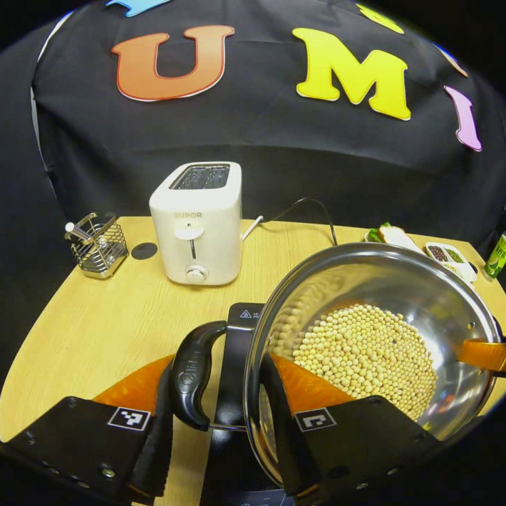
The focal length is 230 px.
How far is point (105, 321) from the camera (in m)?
0.301
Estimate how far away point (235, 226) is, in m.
0.304
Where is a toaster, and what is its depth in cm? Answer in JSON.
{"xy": [194, 202], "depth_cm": 26.7}
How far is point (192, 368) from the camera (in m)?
0.114
